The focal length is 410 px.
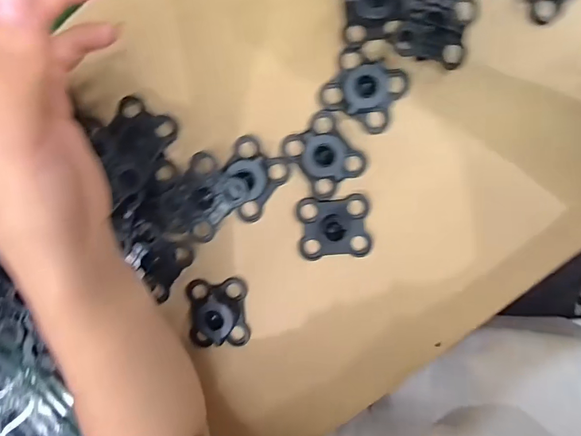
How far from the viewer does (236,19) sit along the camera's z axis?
32.8 cm

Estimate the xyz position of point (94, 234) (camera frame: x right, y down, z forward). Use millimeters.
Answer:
(-93, 8, 191)

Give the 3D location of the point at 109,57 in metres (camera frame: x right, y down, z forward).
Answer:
(-0.143, -0.127, 0.321)

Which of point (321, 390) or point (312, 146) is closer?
point (312, 146)

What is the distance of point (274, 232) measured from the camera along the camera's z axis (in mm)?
336

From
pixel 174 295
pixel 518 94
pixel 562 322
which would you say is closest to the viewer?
pixel 518 94

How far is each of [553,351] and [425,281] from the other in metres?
0.10

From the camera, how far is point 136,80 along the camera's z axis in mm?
326

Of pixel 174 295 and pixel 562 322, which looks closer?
pixel 174 295

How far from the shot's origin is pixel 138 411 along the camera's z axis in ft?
0.86

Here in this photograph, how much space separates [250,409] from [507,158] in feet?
1.00

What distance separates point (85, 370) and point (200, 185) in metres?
0.15

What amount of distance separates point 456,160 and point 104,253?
263 mm

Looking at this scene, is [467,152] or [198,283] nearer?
[467,152]

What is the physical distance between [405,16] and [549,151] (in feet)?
0.50

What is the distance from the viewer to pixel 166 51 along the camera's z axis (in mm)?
324

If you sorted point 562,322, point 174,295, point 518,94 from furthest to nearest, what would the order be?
point 562,322, point 174,295, point 518,94

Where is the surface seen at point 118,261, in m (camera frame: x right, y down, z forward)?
(-0.093, 0.024, 0.220)

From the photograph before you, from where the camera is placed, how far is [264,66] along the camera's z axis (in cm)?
33.3

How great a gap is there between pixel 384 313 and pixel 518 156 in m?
0.17

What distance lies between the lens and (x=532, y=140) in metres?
0.31

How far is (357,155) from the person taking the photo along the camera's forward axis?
0.32m

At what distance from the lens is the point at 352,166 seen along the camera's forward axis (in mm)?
328
